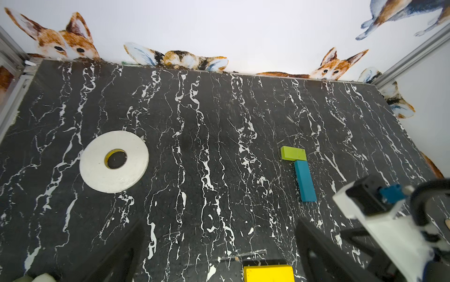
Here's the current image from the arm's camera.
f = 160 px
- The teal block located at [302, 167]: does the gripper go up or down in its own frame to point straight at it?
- Down.
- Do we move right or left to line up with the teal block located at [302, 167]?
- Right.
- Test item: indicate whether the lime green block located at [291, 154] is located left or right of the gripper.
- Right.
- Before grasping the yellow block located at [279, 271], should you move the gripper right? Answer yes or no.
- Yes.
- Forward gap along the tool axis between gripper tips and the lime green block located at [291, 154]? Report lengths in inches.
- 10.6 in.
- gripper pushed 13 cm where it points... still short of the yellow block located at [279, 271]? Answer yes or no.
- No.
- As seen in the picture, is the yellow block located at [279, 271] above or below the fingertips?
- Below.
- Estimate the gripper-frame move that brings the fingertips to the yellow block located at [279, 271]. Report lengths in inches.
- Right 4.1 in / down 9.2 in / forward 3.4 in.
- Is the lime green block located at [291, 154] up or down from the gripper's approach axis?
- Down.
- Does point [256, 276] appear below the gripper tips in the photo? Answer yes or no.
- Yes.
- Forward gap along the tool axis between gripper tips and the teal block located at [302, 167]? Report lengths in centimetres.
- 24.4 cm.
